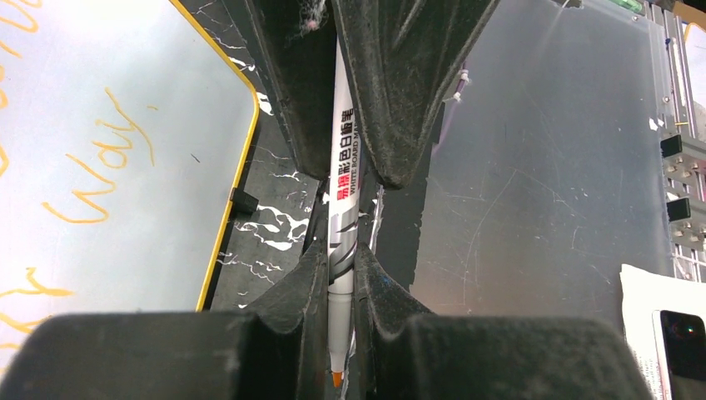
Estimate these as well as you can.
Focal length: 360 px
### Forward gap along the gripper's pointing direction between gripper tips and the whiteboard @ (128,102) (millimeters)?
around 127 mm

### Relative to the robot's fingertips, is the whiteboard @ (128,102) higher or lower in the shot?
higher

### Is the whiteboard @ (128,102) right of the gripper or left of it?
left

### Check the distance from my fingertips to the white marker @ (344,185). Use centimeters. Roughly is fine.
around 4 cm

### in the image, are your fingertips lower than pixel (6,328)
no

